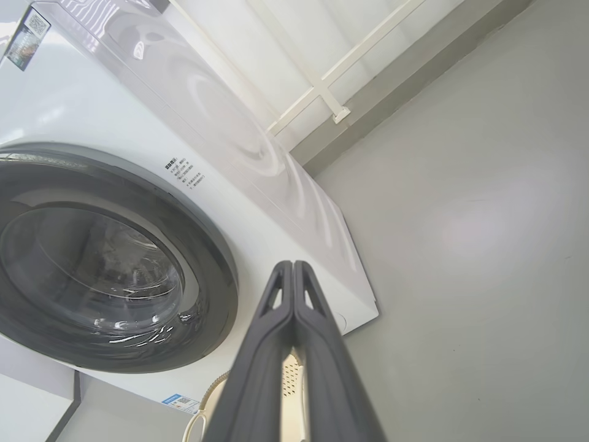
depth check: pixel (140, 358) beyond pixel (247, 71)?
No.
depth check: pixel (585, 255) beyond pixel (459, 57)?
No.
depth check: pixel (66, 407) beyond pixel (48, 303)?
Yes.
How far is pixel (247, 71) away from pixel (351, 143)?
51.3 cm.
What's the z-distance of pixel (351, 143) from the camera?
124.4 cm.
